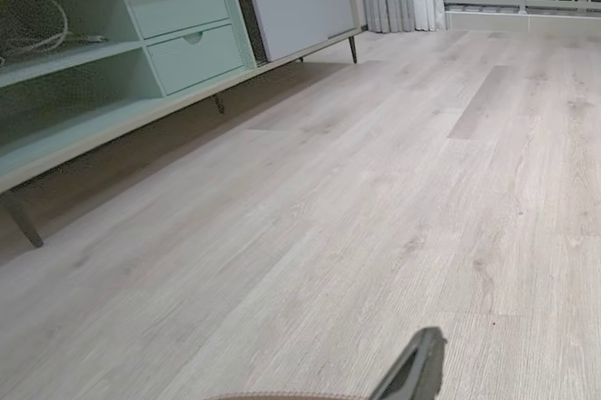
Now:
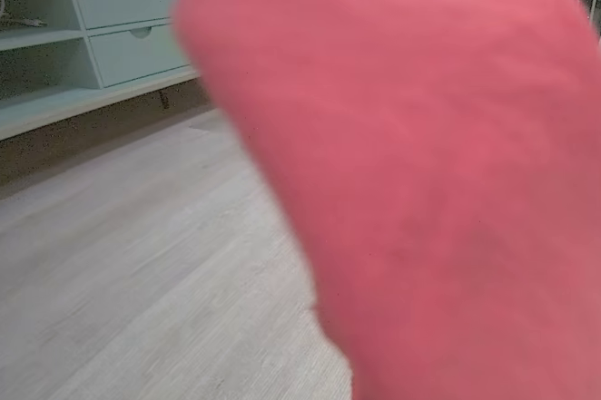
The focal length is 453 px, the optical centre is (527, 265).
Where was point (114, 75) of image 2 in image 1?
[175, 83]
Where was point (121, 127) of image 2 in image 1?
[185, 136]
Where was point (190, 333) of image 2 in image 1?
[283, 322]
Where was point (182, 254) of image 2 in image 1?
[263, 248]
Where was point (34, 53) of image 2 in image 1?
[97, 70]
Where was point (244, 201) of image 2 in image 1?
[312, 193]
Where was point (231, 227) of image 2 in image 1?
[304, 218]
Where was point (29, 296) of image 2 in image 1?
[127, 300]
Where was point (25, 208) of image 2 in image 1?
[110, 219]
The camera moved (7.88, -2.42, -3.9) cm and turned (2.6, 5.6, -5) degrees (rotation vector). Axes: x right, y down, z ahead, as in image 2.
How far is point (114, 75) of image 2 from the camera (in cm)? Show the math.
Same point in image 1: (175, 83)
Lens distortion: too large to triangulate
Estimated depth ≈ 127.2 cm
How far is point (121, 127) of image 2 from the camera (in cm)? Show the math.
Same point in image 1: (185, 136)
Lens distortion: too large to triangulate
Estimated depth ≈ 151.9 cm
